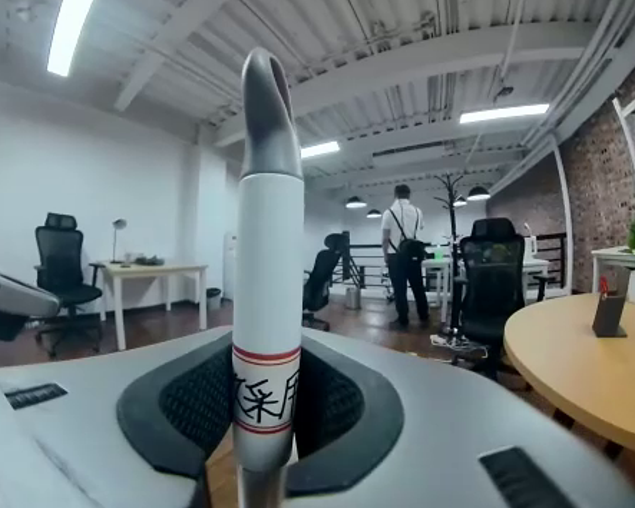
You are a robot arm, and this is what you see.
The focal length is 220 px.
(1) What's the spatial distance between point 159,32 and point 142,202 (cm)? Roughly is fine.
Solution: 356 cm.
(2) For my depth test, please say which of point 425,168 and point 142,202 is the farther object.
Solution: Point 425,168.
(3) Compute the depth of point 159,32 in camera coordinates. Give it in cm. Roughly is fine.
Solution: 160 cm.
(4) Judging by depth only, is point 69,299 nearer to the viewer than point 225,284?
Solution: Yes.
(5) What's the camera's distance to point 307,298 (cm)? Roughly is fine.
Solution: 388 cm.
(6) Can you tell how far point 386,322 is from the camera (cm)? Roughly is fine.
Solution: 496 cm.
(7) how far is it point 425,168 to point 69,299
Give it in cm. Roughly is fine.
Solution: 1108 cm.
